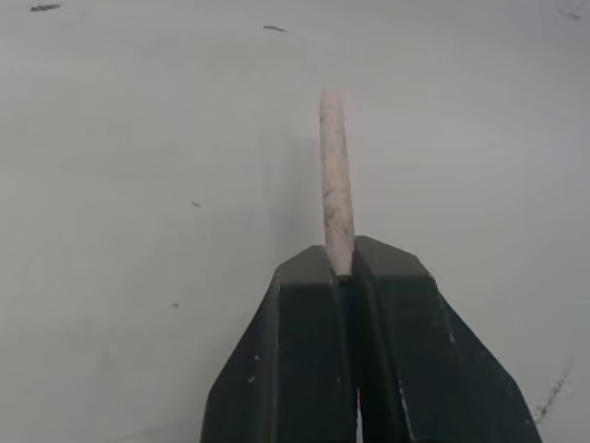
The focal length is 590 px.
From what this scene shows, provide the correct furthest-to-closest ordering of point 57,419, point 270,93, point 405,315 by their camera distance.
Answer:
point 270,93
point 57,419
point 405,315

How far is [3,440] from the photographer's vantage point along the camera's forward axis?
0.094m

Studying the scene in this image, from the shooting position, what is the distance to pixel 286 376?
6.3 cm

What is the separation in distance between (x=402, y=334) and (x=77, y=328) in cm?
6.5

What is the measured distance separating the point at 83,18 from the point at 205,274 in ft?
0.274

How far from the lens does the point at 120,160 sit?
128 mm

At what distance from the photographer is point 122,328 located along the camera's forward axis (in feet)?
0.352

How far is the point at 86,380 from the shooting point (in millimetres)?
101

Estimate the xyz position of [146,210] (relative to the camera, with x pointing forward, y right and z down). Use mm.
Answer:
(121, -31, -2)

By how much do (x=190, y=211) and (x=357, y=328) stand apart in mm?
57

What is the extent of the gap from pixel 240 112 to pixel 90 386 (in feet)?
0.230

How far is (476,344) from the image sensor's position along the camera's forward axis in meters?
0.070

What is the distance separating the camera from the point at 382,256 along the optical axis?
0.277ft

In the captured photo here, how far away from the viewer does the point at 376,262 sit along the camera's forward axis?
0.081 metres

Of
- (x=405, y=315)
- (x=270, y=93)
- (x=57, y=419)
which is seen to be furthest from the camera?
(x=270, y=93)

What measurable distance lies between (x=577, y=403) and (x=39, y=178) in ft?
0.377

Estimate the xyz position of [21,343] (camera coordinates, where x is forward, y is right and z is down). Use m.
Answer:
(0.103, -0.048, 0.021)

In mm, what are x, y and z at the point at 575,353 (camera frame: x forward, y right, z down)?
(117, 55, 26)

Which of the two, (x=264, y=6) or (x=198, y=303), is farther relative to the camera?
(x=264, y=6)

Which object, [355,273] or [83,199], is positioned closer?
[355,273]

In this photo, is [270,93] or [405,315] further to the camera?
[270,93]

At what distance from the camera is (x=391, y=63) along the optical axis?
0.519 feet

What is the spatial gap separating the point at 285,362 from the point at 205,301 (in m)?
0.050
